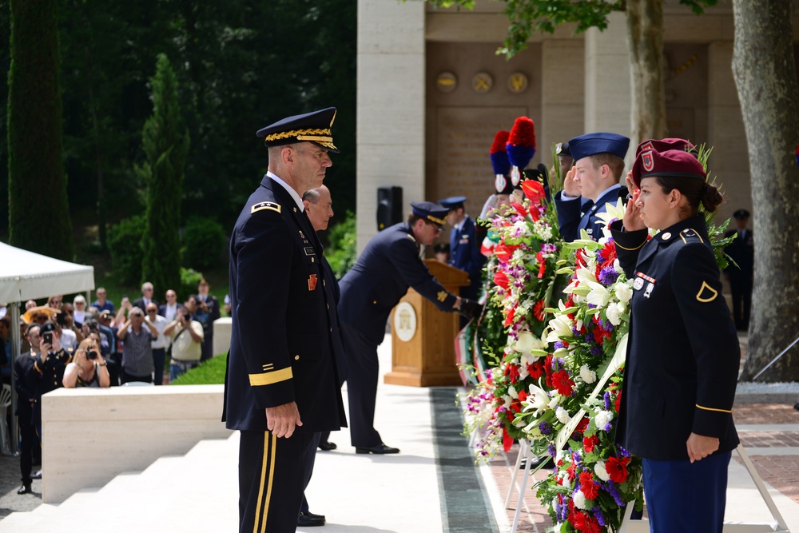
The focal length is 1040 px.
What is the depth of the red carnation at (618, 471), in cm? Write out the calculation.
Edge pixels: (617, 457), (617, 483)
Actual size ≈ 10.8 cm
Size in pixels = 483 − 457 = 26 px
Distance from the camera = focal length × actual size ÷ size in pixels = 1040 × 10.8 ÷ 26 = 432.0 cm
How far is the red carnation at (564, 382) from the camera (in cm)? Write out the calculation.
Edge pixels: (563, 369), (563, 395)
Actual size ≈ 12.2 cm
Size in pixels = 395 − 369 = 26 px
Distance from the camera = focal length × actual size ÷ size in pixels = 1040 × 12.2 ÷ 26 = 488.0 cm
